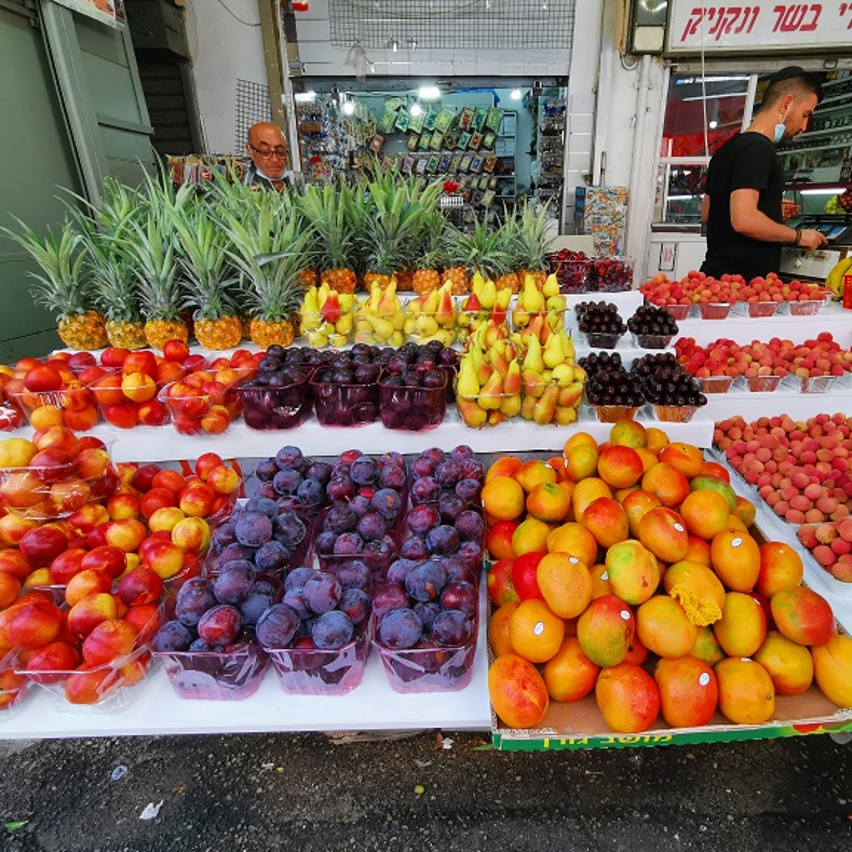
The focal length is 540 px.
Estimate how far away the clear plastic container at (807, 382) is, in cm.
250.6
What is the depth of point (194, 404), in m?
1.914
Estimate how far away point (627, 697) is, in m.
1.048
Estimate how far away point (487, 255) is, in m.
2.936
